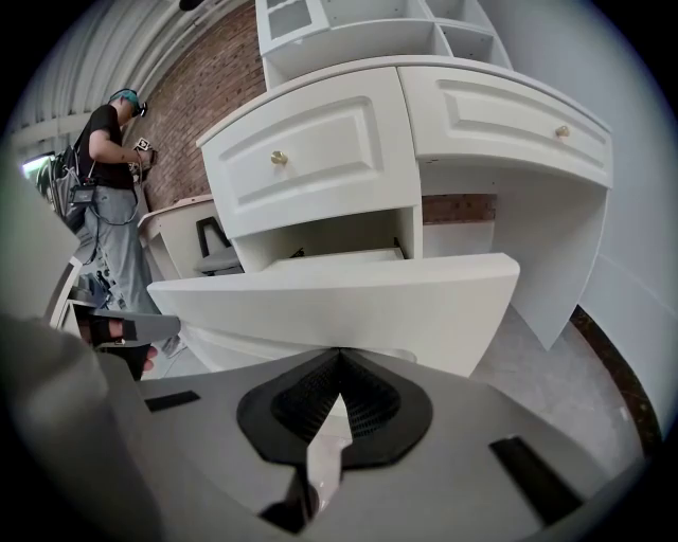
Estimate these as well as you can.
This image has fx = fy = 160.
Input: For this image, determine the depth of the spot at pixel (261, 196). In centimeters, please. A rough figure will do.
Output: 26 centimeters
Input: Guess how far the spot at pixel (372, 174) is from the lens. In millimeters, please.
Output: 211 millimeters
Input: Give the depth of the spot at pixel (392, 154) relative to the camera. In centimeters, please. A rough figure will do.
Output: 19 centimeters
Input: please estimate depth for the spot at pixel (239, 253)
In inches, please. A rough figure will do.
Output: 14 inches
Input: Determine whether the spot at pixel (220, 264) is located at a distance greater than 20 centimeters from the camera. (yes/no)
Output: Yes
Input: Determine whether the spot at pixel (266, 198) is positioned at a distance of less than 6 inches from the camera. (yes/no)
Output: No
